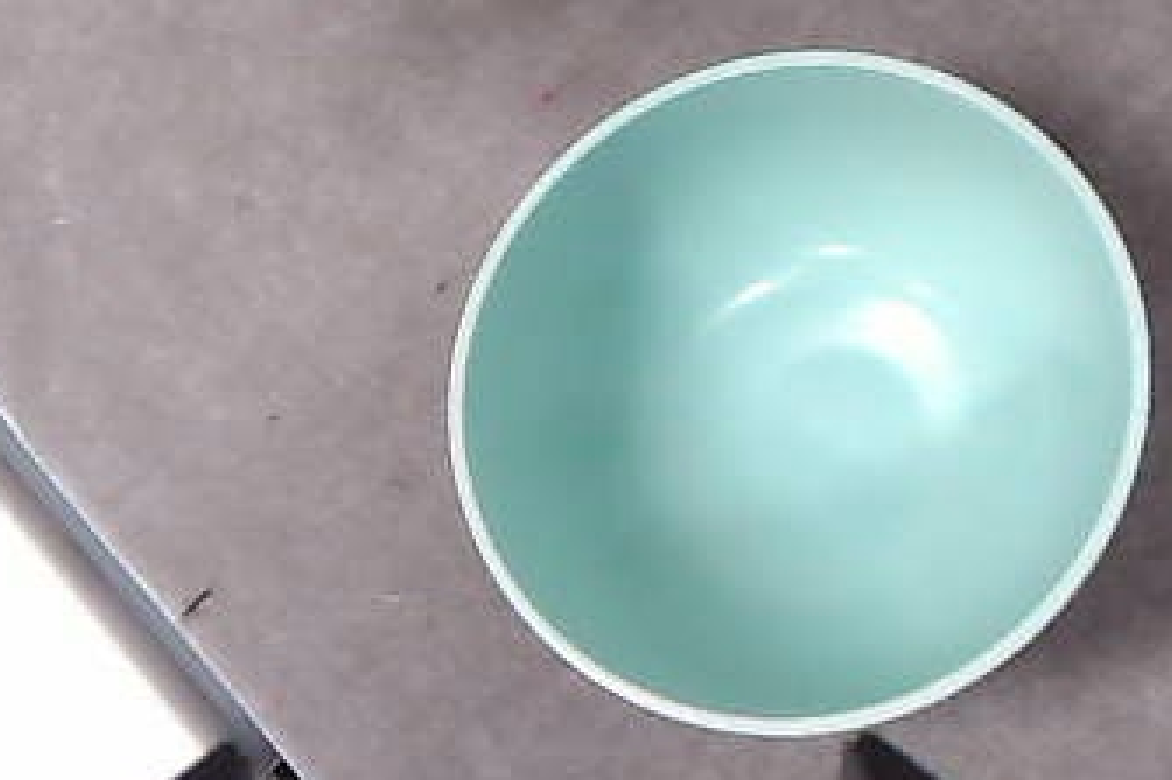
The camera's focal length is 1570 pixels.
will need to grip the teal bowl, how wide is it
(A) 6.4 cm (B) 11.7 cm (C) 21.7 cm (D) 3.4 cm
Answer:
B
